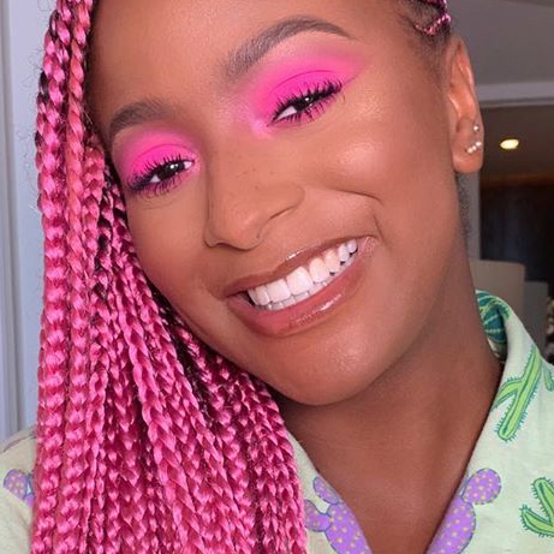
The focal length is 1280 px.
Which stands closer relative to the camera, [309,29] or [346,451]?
[309,29]

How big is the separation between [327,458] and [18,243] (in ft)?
1.90

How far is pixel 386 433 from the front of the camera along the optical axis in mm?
948

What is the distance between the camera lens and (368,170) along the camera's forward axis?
805 millimetres

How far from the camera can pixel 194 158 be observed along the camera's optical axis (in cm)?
82

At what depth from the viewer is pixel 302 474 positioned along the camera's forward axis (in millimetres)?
935

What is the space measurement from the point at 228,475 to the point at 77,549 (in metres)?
0.12

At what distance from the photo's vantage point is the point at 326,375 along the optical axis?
32.1 inches

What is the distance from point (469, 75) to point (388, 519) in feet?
1.08

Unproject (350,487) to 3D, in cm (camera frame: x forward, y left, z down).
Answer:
(96, -6, 16)

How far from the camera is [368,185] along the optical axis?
805mm

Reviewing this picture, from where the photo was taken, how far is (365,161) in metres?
0.81

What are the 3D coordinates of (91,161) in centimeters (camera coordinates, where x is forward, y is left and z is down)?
(91, 13, -8)

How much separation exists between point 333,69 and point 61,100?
20 centimetres

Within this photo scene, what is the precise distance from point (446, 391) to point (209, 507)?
20 centimetres

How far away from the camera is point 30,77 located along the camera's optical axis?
1.43 metres

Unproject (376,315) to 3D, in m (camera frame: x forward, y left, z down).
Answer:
(0.81, -0.06, 0.02)

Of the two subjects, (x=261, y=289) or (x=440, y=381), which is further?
(x=440, y=381)

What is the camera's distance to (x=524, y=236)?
28.3ft

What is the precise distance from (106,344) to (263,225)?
0.18 metres
